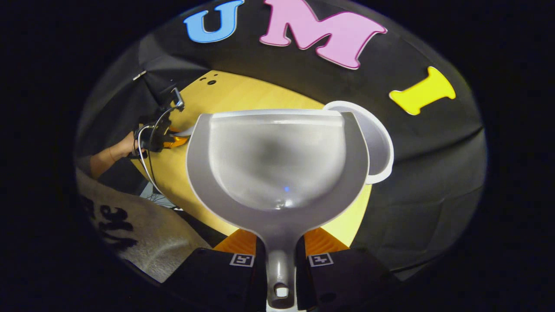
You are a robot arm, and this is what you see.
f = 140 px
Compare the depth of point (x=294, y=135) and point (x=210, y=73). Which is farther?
Point (x=210, y=73)

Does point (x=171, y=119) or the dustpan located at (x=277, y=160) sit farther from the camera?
Point (x=171, y=119)

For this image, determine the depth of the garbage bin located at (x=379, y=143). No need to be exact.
34 cm

